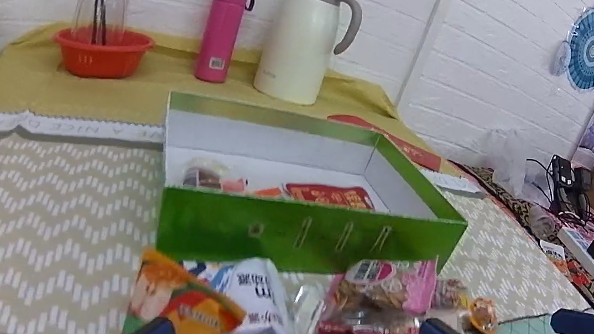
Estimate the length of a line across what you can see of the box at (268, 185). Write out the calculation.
Physical size ≈ 29.9 cm
Edges: (165, 174), (451, 205)
Apparent size = √((451 − 165)² + (205 − 174)²) = 288 px
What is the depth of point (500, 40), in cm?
95.9
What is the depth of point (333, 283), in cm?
35.0
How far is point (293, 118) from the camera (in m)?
0.490
